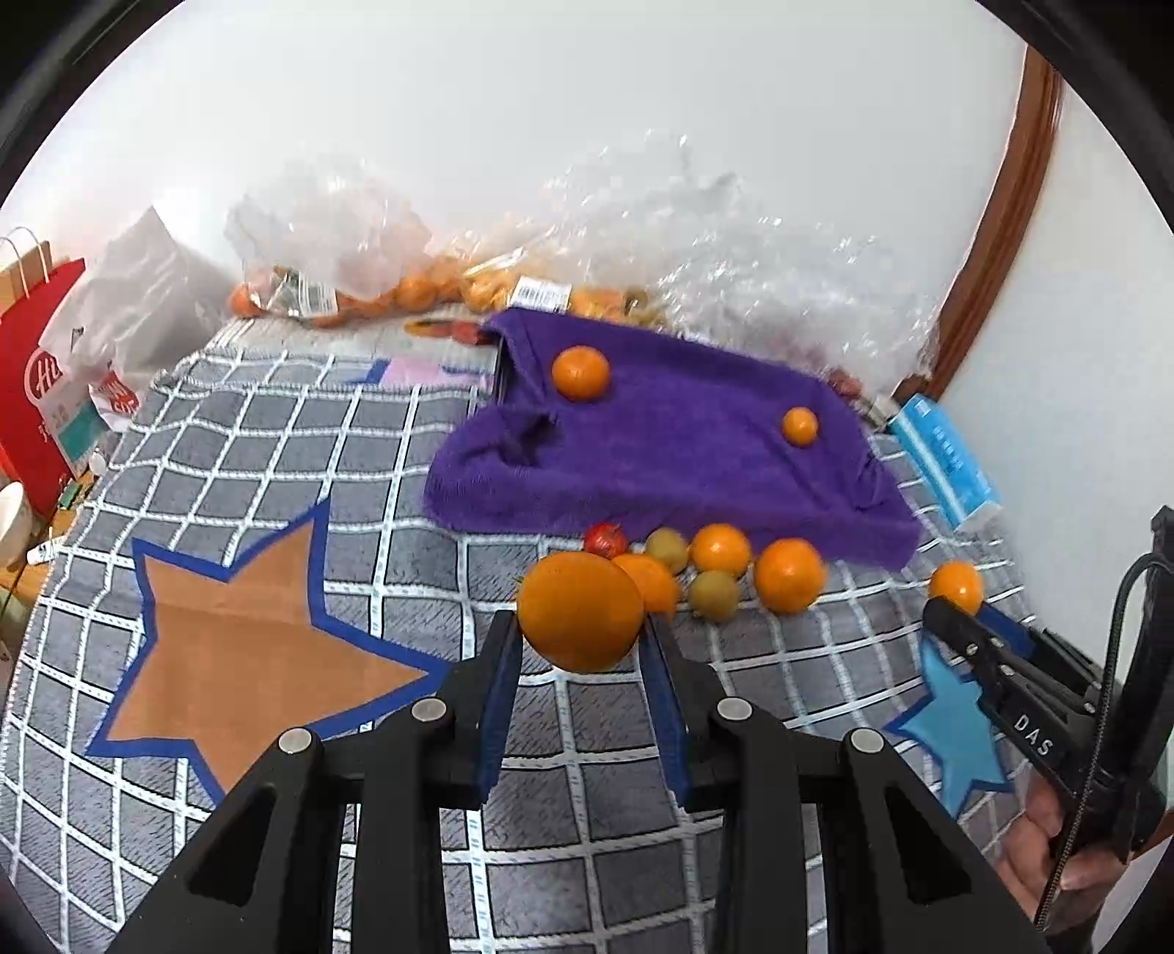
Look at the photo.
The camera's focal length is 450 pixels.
(1) Making a collage where they overlap and the real depth order is kept, which of the small orange located at <580, 372> or the large orange located at <580, 610> goes behind?
Solution: the small orange
(2) If a second camera were placed far out along the first camera's view direction, facing back at it, which object would it see as more distant, the large orange located at <580, 610> or the red fruit located at <605, 541>?
Solution: the large orange
